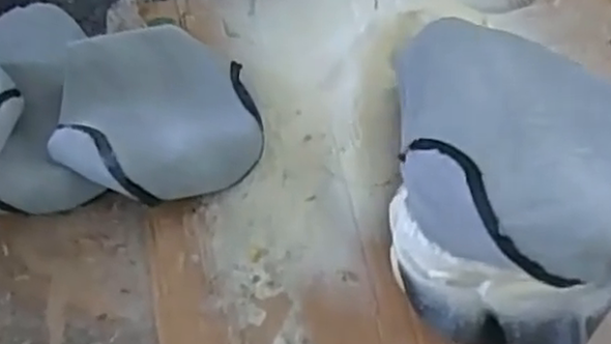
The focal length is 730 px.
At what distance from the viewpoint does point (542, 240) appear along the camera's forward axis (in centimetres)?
54.0

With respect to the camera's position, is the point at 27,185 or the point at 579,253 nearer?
the point at 579,253

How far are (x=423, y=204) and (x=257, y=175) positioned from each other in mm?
200

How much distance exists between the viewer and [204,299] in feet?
2.303

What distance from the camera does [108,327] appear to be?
0.697 m

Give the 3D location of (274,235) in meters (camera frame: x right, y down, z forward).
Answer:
(-0.033, 0.064, 0.740)

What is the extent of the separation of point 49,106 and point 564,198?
514mm

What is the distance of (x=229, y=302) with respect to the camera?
70.0 cm

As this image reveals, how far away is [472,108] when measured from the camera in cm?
63.8

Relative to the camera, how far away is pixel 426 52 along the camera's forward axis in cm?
72.0

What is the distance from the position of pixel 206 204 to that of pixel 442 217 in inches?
10.09

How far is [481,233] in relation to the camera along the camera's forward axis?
0.550m

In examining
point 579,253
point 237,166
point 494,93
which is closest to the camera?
point 579,253

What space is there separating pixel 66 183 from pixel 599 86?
0.493 m

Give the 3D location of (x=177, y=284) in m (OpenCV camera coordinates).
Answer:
(-0.127, 0.111, 0.712)

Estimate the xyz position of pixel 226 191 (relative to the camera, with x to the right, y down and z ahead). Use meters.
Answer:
(-0.084, 0.020, 0.759)

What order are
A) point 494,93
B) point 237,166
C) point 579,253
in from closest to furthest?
point 579,253 → point 494,93 → point 237,166

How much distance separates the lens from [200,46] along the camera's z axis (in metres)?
0.838

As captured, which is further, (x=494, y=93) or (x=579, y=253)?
(x=494, y=93)

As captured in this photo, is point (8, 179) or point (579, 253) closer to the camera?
point (579, 253)

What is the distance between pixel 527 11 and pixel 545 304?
0.388m

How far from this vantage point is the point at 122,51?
2.620 ft

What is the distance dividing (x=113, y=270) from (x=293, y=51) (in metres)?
0.323
